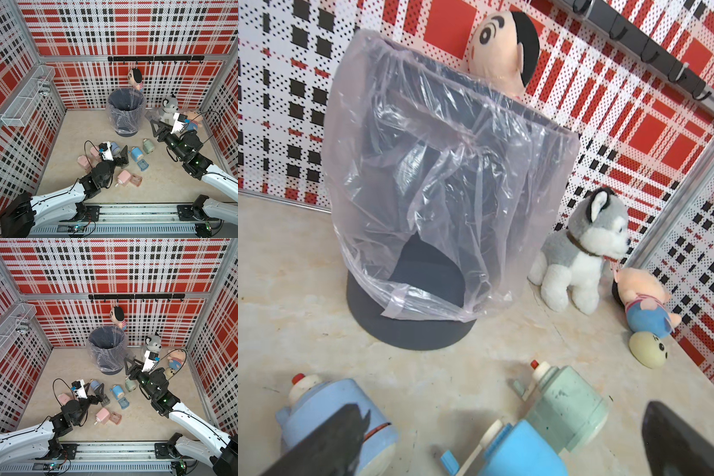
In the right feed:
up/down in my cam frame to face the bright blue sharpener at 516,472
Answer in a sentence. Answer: Move the hand down.
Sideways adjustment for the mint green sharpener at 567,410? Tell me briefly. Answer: Probably 69 millimeters to the right.
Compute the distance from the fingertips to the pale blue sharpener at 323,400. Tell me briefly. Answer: 173 millimeters from the fingertips.
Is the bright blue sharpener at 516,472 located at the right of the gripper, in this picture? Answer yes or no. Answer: Yes
